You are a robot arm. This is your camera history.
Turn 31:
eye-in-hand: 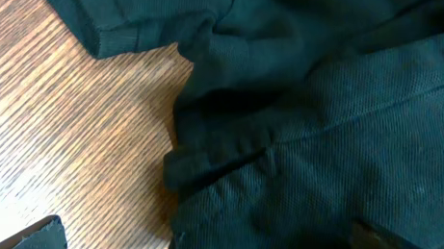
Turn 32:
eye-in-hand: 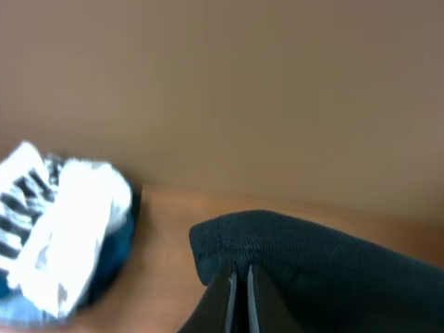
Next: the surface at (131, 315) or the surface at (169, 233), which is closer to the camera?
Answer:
the surface at (131, 315)
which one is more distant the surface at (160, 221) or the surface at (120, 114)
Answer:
the surface at (160, 221)
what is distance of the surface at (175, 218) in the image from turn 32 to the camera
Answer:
662 millimeters
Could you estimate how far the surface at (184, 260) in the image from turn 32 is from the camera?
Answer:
599 millimeters
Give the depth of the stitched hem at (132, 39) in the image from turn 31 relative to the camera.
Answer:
137 millimeters
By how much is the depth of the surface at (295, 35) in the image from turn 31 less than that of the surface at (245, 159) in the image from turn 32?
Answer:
464 millimeters
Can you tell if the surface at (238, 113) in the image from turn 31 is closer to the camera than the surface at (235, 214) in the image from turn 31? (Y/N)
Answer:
N
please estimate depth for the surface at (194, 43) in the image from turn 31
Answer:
148 millimeters
